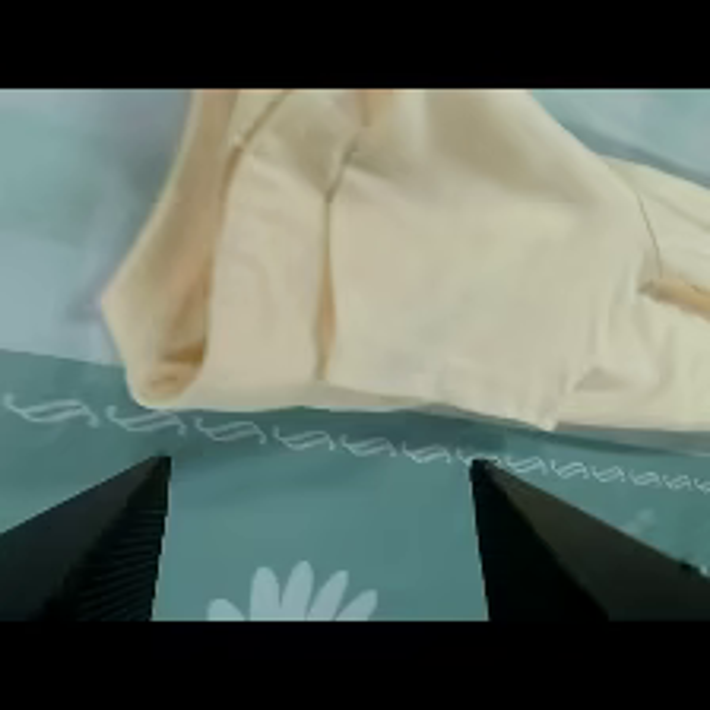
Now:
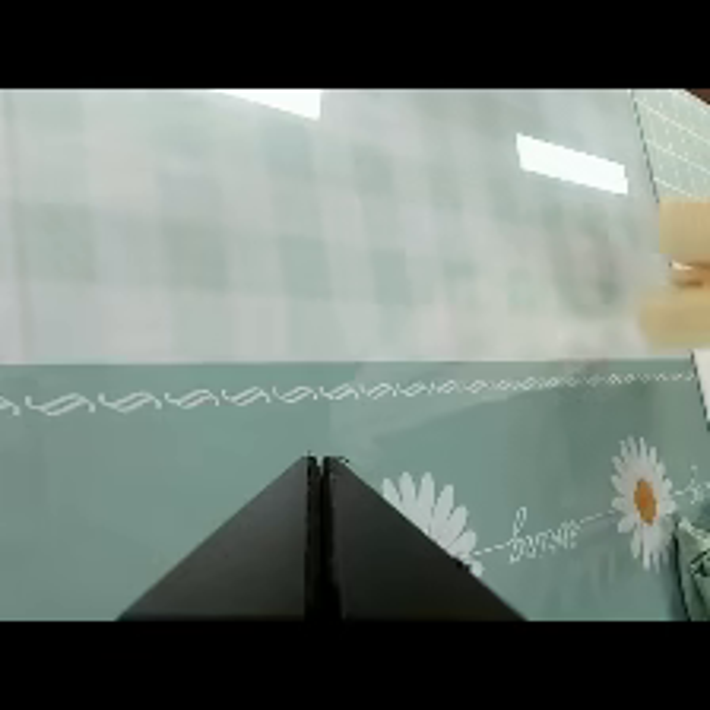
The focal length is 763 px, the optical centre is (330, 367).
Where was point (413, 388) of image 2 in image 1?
out of view
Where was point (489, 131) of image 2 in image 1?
out of view
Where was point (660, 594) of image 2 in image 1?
out of view
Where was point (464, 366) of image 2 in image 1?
out of view
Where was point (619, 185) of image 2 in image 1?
out of view
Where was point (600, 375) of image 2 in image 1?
out of view
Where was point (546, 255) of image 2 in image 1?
out of view
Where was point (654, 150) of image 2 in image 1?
out of view
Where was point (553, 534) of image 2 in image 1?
out of view
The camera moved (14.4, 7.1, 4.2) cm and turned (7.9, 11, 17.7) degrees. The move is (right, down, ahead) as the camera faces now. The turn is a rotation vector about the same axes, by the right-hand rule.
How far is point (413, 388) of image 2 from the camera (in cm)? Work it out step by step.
Match in image 1: out of view, so can't triangulate
Estimated depth ≈ 50.9 cm
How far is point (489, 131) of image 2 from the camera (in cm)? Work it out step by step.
Match in image 1: out of view, so can't triangulate
Estimated depth ≈ 65.0 cm
